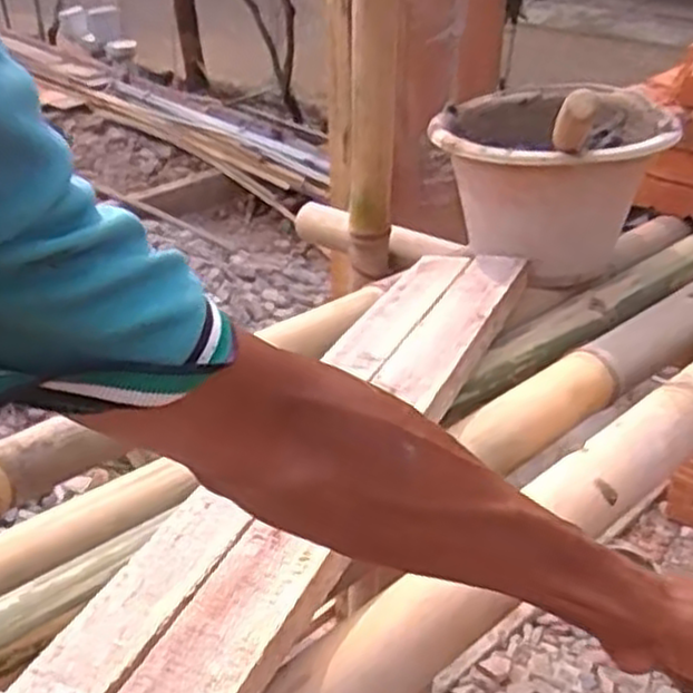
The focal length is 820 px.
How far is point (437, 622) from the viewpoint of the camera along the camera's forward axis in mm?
508

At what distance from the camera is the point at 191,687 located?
413 mm

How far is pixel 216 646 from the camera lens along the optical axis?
1.433ft

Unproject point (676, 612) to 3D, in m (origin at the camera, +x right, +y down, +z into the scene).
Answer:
(0.183, 0.149, 0.446)

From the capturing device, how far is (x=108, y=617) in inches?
18.08

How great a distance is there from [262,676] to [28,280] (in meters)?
0.285

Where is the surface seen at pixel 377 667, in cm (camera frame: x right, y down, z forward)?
(1.8, 19.3, 47.6)

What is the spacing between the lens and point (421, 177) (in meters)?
1.560

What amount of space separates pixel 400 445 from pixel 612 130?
2.313 ft

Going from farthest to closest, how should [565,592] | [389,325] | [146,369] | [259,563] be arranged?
1. [389,325]
2. [259,563]
3. [565,592]
4. [146,369]

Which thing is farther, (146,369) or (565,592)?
(565,592)

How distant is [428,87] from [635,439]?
1.004 meters

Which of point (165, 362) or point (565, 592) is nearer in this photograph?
point (165, 362)

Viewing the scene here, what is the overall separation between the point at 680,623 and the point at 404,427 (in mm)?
199

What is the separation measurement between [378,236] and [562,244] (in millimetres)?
326

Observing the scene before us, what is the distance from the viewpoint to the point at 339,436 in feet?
1.225

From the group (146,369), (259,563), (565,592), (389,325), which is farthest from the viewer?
(389,325)

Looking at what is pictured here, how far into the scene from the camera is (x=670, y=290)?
0.929 metres

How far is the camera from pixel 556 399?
0.736m

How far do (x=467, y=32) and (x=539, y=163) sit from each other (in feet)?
2.782

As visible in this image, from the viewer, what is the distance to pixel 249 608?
463 mm

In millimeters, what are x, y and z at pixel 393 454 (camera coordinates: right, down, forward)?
(22, 53, 387)
